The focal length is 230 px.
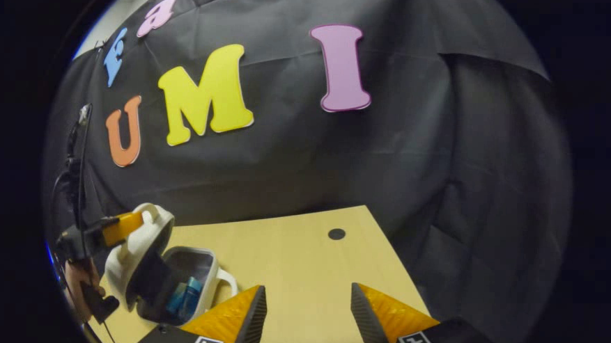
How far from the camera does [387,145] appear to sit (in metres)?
0.718

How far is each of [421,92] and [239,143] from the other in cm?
66.1

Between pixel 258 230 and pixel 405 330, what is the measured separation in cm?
69.0

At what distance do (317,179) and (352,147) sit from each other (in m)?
0.173

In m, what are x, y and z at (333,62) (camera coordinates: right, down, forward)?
(0.078, -0.364, 0.559)

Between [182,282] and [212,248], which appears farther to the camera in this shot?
[212,248]

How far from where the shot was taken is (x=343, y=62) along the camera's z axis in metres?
0.560

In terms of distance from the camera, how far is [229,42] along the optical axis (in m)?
0.549

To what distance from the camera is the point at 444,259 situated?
0.871 metres

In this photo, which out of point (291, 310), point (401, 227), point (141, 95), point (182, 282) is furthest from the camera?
point (401, 227)

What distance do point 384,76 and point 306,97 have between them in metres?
0.271

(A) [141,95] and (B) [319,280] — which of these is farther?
(A) [141,95]

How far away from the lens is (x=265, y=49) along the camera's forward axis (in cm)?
55.7

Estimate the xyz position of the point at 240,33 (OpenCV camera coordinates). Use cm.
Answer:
(-20.9, -50.6, 54.1)

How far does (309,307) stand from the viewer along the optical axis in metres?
0.395

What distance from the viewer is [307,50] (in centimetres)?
55.0

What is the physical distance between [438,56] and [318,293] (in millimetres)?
985

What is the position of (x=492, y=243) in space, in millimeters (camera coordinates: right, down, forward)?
(794, 324, 617)

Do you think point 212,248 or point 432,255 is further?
point 432,255

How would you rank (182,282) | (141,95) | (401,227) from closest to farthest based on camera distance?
(182,282)
(141,95)
(401,227)

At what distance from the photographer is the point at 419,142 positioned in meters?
0.721

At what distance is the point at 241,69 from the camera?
58.2 cm

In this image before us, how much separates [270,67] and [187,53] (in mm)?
319
